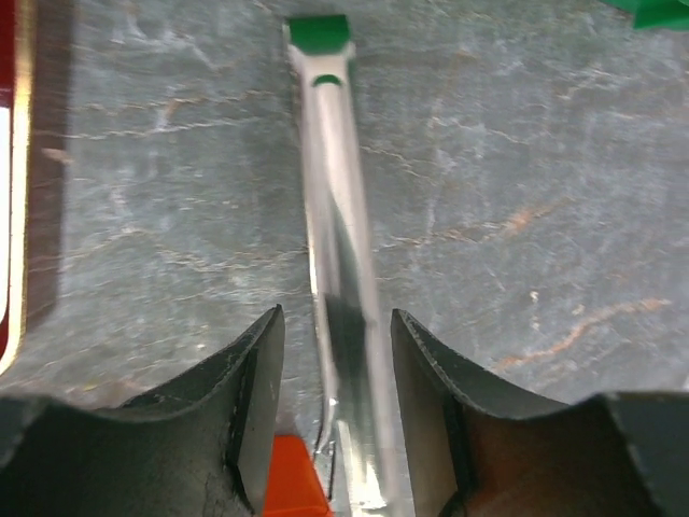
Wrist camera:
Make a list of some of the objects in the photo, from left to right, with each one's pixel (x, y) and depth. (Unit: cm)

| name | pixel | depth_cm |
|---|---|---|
| orange plastic object | [294, 489] | 20.0 |
| green object | [315, 35] | 16.3 |

